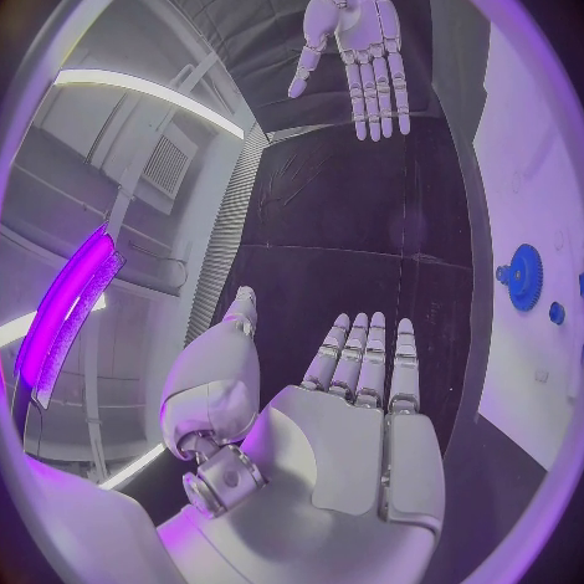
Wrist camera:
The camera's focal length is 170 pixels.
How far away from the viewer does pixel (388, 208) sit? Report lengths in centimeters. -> 72.3 cm from the camera.
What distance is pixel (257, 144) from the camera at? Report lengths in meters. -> It's roughly 1.579 m from the lens.
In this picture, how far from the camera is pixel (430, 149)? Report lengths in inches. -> It's about 24.5 in away.
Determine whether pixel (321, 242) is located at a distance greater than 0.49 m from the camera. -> yep
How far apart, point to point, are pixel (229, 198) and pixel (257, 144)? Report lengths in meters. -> About 0.596 m.
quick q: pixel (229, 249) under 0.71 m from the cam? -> nope
